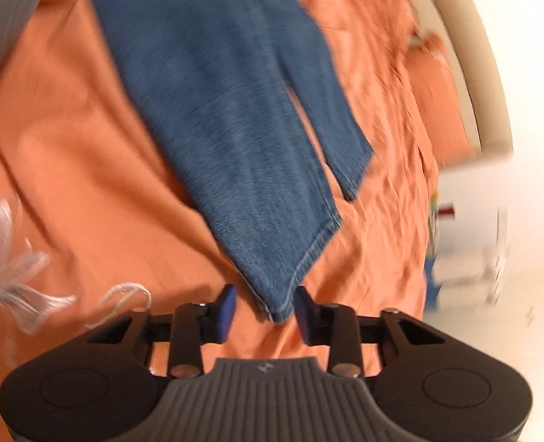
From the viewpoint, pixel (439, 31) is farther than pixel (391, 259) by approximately 51.9 centimeters.
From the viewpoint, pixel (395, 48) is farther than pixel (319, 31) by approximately 52.7 centimeters.
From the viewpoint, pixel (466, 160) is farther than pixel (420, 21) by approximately 41.6 centimeters.
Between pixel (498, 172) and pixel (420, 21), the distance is 112.4 centimeters.
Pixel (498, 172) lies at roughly 138.4 centimeters from the camera.
